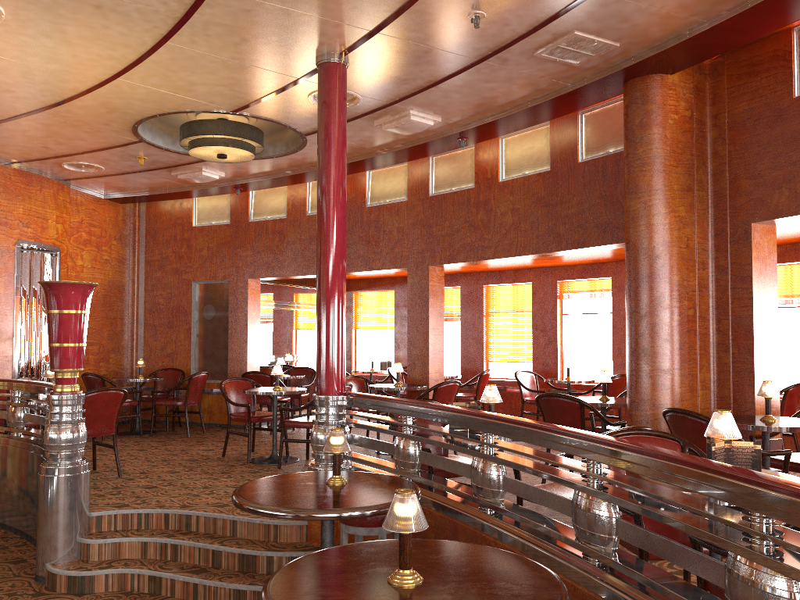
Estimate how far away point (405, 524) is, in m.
1.881
